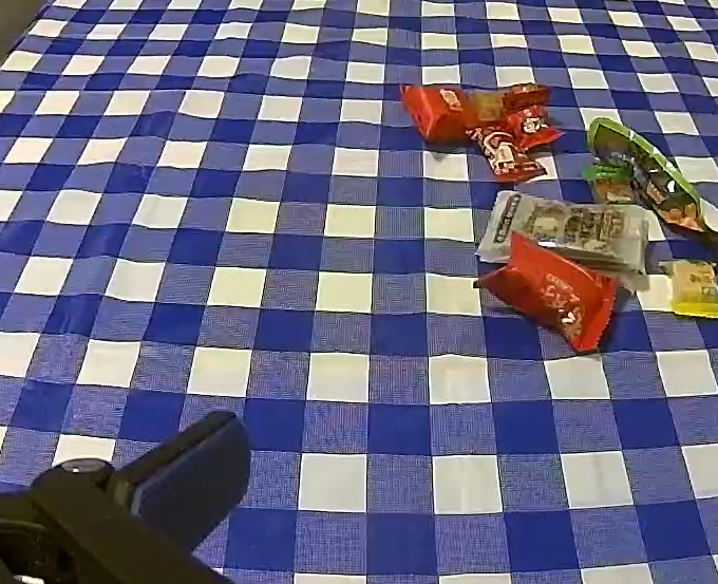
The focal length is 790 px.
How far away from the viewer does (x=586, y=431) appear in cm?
32.9

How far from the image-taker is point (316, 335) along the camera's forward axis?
373 millimetres

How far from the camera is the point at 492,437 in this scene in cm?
32.9

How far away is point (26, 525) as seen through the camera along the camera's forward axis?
0.286ft

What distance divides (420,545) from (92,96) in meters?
0.388

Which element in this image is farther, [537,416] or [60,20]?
[60,20]

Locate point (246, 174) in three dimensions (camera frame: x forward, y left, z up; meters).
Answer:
(0.462, 0.068, 0.068)

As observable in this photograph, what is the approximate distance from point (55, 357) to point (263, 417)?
108mm

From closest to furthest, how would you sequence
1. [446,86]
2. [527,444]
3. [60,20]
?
[527,444] < [446,86] < [60,20]

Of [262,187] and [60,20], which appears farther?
[60,20]

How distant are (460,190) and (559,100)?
0.413 ft

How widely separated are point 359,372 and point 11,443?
163 millimetres

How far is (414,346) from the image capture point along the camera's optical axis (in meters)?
0.367

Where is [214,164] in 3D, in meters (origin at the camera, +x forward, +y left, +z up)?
(0.468, 0.088, 0.075)

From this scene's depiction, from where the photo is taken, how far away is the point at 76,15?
61.3 centimetres

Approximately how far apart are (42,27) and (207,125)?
22.4cm

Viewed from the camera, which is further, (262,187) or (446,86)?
(446,86)

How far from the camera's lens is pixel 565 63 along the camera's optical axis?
55.9 cm

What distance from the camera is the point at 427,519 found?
302 millimetres

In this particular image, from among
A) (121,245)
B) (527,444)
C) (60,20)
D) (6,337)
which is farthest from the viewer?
(60,20)

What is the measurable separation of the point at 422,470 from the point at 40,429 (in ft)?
0.555

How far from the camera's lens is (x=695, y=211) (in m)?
0.402

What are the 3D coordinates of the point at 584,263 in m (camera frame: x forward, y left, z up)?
(0.389, -0.114, 0.014)
